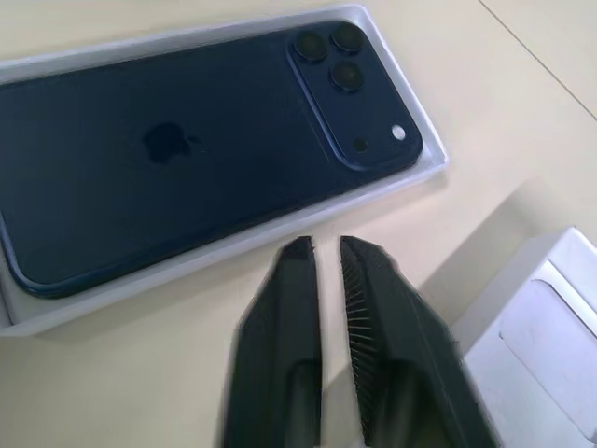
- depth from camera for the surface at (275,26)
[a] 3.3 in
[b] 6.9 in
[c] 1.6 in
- b
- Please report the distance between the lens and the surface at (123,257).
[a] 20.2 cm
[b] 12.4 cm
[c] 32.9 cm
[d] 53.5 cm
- b
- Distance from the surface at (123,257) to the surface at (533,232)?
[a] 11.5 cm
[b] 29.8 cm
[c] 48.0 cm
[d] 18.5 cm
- d
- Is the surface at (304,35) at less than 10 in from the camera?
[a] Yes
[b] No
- a
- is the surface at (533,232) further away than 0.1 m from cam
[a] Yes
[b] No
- a
